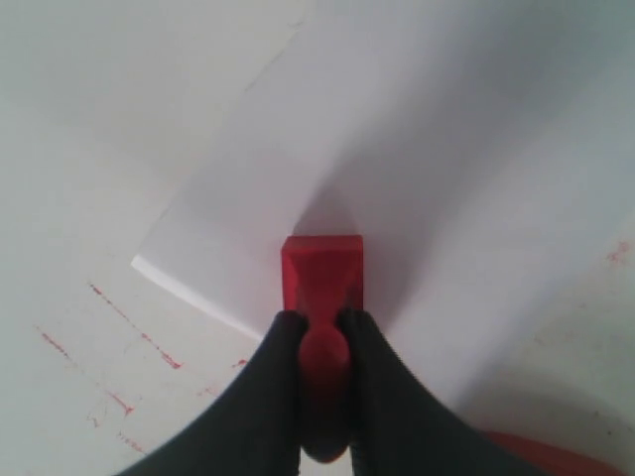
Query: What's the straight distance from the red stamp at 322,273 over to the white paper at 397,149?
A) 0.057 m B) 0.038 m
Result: B
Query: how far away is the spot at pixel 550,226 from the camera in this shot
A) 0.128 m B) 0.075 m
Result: A
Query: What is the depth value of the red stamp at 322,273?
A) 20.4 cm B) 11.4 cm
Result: B
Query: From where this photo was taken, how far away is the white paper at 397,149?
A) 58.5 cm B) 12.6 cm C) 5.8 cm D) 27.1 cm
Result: B
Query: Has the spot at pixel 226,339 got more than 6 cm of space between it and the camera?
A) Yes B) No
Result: A
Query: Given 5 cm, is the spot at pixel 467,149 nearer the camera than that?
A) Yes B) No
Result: B
